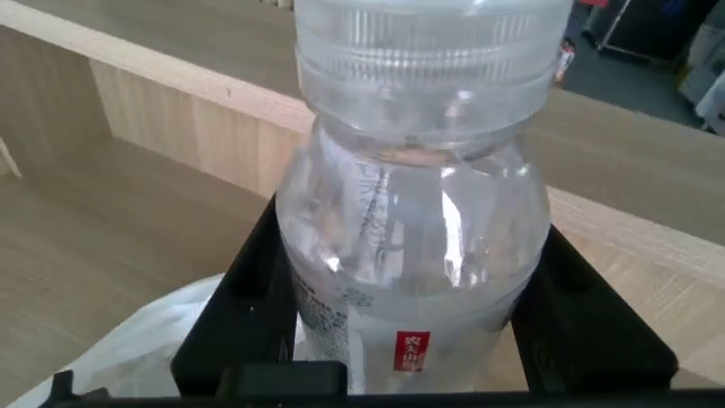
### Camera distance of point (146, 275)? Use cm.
approximately 42.2 cm

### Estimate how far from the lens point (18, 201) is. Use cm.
approximately 47.0 cm

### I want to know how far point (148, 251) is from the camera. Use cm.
approximately 44.7 cm

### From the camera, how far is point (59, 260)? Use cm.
approximately 41.7 cm

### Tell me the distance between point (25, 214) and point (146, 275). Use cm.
approximately 18.9 cm

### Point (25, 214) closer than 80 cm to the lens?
yes

